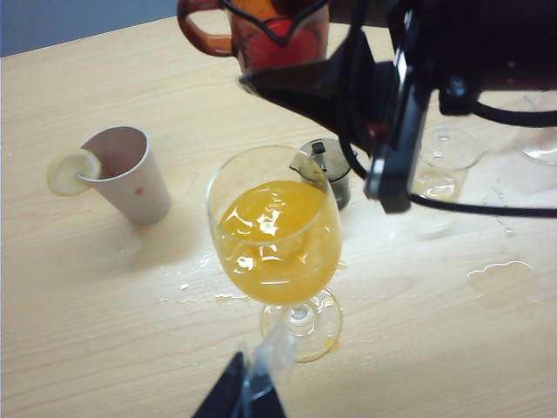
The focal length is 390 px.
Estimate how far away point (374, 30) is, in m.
0.607
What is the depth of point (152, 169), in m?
0.401
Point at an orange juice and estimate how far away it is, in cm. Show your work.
Position in the image: (277, 235)
Edges: (270, 182), (285, 304)
Size in pixels = √((285 − 270)² + (304 − 182)²) = 123 px
Physical size ≈ 7.3 cm
Depth = focal length × physical size ÷ size in pixels = 390 × 7.3 ÷ 123 = 23.1 cm
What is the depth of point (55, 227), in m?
0.466
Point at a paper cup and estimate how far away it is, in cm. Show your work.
Position in the image: (130, 182)
Edges: (104, 129), (139, 224)
Size in pixels = √((139 − 104)² + (224 − 129)²) = 101 px
Physical size ≈ 10.7 cm
Depth = focal length × physical size ÷ size in pixels = 390 × 10.7 ÷ 101 = 41.3 cm
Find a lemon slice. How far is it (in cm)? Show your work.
Position in the image: (76, 163)
Edges: (73, 150), (73, 195)
Size in pixels = 195 − 150 = 45 px
Physical size ≈ 4.5 cm
Depth = focal length × physical size ÷ size in pixels = 390 × 4.5 ÷ 45 = 39.0 cm
